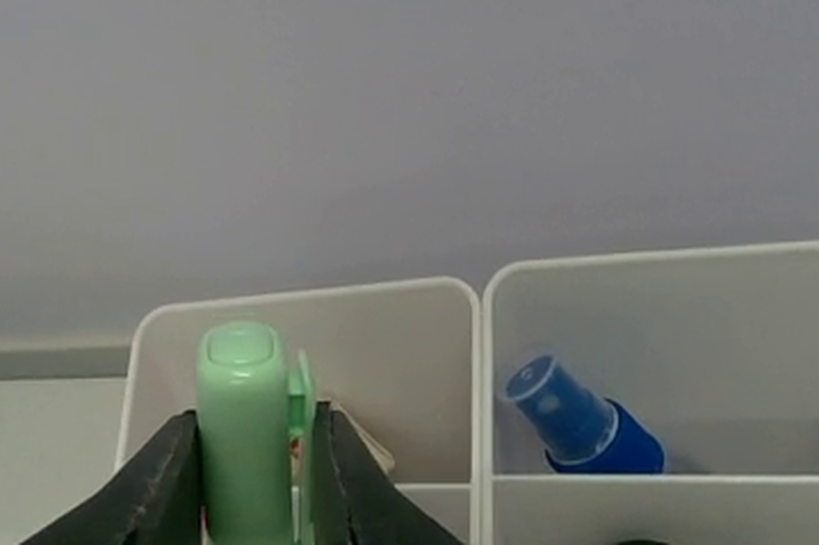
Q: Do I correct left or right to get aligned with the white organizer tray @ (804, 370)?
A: right
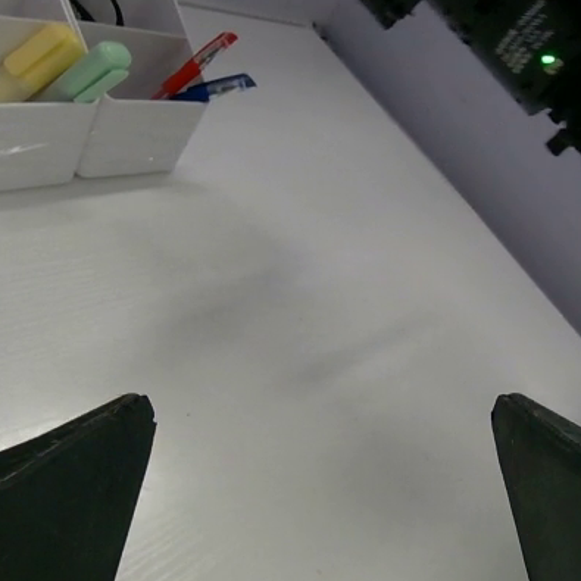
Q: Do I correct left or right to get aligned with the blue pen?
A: left
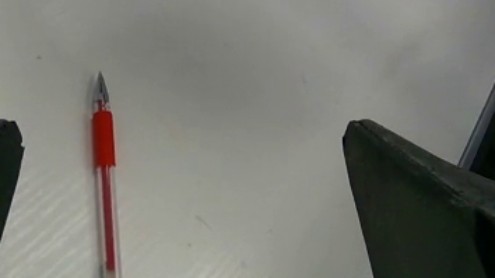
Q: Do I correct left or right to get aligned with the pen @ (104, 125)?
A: left
